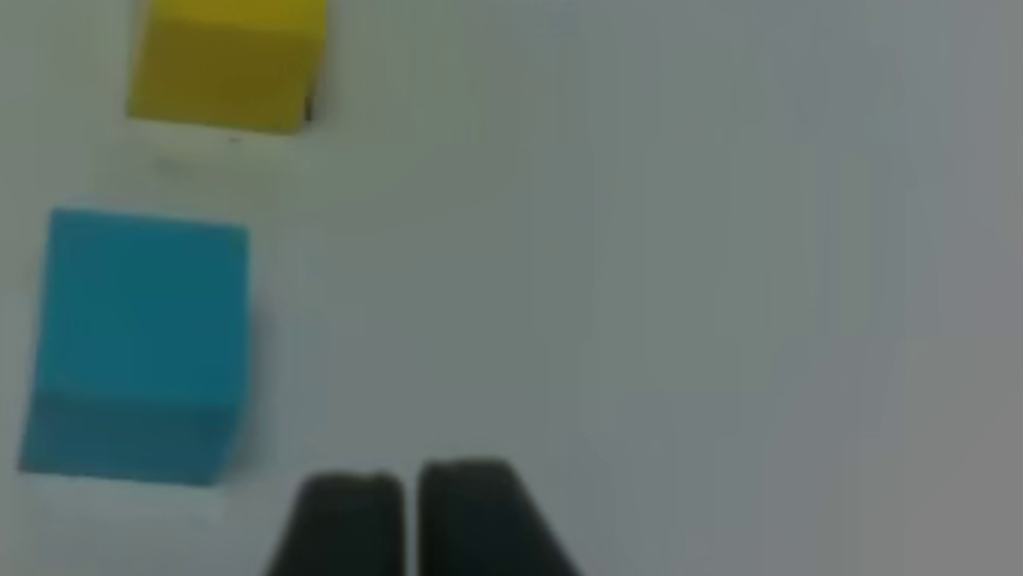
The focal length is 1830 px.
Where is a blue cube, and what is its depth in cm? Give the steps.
Pixel: (140, 324)
Edges: (128, 476), (156, 218)
Size in the image = √((156 - 128)² + (476 - 218)²) = 260 px
Physical size ≈ 5.2 cm
Depth = focal length · physical size / size in the image = 1830 · 5.2 / 260 = 36.6 cm
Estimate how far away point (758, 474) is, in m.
0.41
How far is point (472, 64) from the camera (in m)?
0.47
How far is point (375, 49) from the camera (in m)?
0.46
